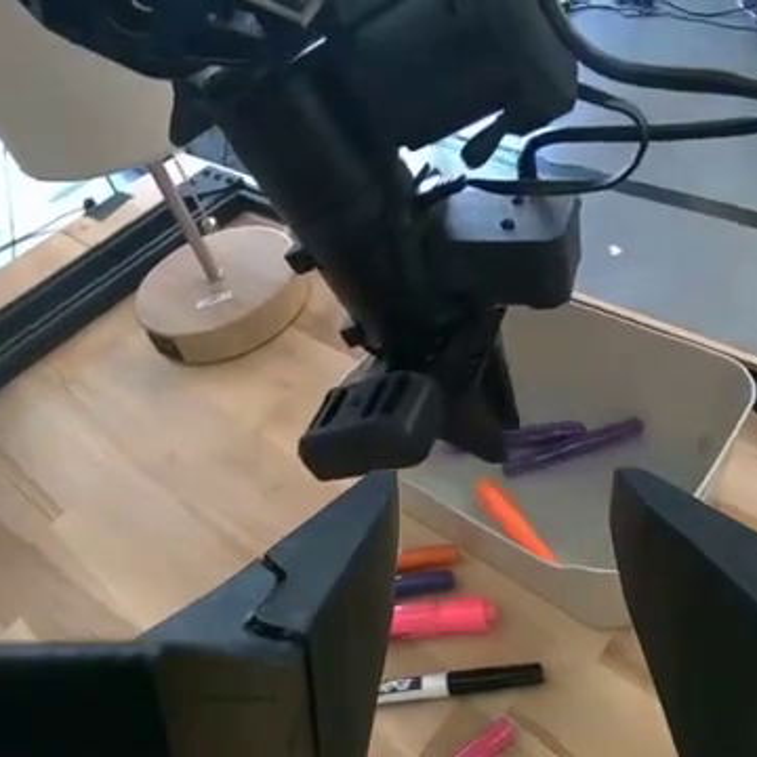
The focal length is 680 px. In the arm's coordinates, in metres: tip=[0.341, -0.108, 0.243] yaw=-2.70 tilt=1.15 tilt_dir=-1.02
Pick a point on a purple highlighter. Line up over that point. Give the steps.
Purple highlighter: at (610, 434)
Going straight down, the gripper lands: below the image
Offset right in the image ~ 0.030 m
Offset up in the image ~ 0.202 m
Image right, in the arm's axes = (cos(yaw), sin(yaw)) = (cos(-2.70), sin(-2.70)) = (-0.904, -0.427)
Image up, in the arm's axes = (-sin(yaw), cos(yaw)) = (0.427, -0.904)
Move = offset right * image right + offset up * image up = 0.030 * (-0.904, -0.427) + 0.202 * (0.427, -0.904) = (0.059, -0.195) m
Goal = tip + move = (0.341, -0.108) + (0.059, -0.195) = (0.400, -0.303) m
Length of the move = sqrt(0.059**2 + (-0.195)**2) = 0.204 m
Lined up before the move (within 0.02 m)? 0.204 >= 0.02, so no
